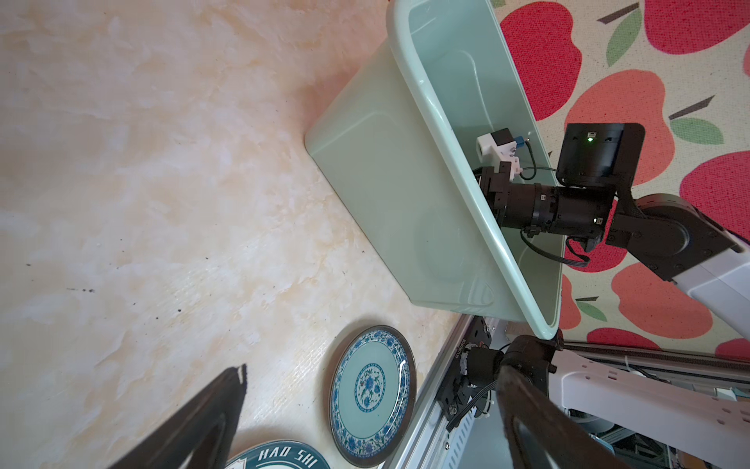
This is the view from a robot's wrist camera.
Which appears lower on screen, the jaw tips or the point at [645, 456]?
The point at [645, 456].
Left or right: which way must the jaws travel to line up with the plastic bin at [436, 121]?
Right.
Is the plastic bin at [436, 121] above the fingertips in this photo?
Yes.
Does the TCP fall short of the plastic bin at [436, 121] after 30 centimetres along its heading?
No.
